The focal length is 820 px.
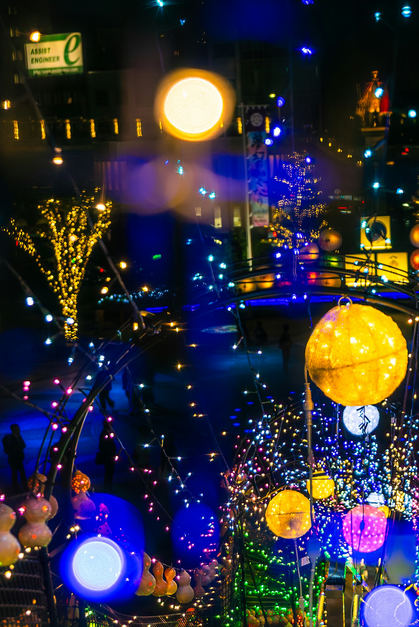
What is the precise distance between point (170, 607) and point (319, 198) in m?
27.1

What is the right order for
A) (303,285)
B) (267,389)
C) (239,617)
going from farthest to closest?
1. (267,389)
2. (239,617)
3. (303,285)

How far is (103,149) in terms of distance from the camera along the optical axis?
33.2 m

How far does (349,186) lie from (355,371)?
3009 centimetres

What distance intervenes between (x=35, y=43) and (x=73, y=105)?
8.81 meters

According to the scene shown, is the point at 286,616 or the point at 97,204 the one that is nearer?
the point at 286,616

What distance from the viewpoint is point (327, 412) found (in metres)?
8.94

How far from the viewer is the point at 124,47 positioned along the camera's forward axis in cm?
3479

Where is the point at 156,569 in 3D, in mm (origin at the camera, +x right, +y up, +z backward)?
(-402, -1907, -5964)

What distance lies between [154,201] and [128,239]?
2.03 meters

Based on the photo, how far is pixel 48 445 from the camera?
10.5 meters

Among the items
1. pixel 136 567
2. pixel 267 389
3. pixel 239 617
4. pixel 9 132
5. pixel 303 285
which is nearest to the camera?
pixel 303 285

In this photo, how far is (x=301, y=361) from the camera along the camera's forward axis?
1758cm

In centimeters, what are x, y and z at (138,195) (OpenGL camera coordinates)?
(-245, 403, -3026)

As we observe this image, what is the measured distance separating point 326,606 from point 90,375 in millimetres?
2888

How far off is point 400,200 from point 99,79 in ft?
42.3

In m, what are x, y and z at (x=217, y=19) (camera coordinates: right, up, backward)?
(0.46, 11.54, -34.91)

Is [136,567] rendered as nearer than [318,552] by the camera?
Yes

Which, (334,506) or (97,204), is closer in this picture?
(334,506)

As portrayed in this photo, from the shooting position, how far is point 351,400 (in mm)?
4825

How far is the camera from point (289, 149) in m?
33.0

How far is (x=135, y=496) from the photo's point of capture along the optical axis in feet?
36.6

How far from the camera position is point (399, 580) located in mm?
7319
